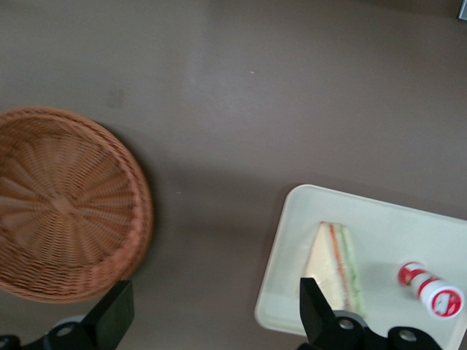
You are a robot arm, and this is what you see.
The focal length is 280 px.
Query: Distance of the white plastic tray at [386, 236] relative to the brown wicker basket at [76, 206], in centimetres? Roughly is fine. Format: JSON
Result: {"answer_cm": 52}
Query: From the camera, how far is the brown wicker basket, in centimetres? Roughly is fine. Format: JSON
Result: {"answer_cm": 45}
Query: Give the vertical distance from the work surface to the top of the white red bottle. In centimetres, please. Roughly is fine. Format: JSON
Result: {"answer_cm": 9}
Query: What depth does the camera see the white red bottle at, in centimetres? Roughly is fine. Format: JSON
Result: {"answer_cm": 40}
